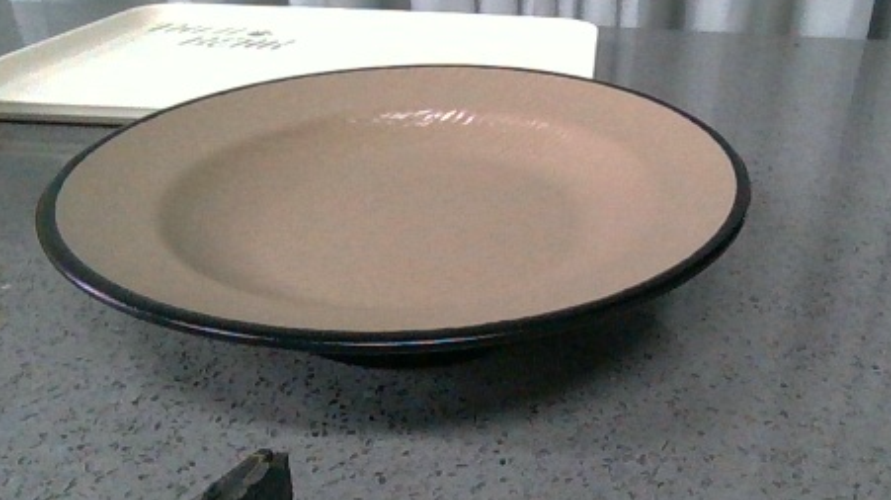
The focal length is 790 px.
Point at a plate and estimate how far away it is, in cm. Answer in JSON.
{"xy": [364, 214], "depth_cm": 29.4}
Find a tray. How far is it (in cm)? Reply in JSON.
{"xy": [145, 60], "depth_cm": 56.8}
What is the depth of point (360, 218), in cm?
29.2
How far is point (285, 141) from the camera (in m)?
0.311
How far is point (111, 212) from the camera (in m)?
0.235
